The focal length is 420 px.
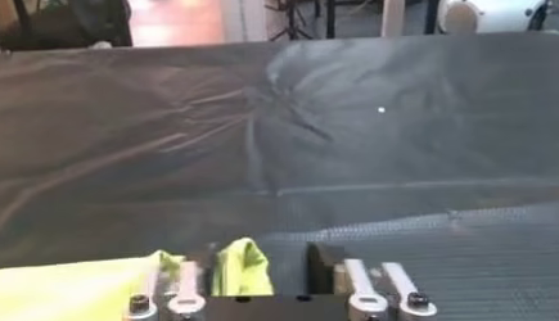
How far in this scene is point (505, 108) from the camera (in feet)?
1.17

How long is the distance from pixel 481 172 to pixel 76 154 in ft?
0.98

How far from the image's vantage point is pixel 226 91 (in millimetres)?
403

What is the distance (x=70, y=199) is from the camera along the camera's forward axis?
0.924 ft

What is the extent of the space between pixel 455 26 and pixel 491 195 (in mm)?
2558

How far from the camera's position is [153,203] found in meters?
0.28

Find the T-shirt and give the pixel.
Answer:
(242, 267)

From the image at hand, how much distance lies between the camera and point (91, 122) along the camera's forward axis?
365 mm

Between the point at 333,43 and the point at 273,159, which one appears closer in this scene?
the point at 273,159

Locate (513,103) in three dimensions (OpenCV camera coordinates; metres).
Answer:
(0.190, -0.047, 0.361)

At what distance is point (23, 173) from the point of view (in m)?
0.31

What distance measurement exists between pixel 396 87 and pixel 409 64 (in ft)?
0.17

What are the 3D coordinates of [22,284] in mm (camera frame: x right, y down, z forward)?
(-138, 66, 215)

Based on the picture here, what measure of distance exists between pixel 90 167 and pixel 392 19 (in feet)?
4.04

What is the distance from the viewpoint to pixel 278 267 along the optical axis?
230mm

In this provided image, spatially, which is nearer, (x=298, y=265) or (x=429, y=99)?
(x=298, y=265)

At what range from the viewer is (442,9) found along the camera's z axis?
8.568 ft

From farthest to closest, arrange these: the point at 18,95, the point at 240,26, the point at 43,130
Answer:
the point at 240,26, the point at 18,95, the point at 43,130
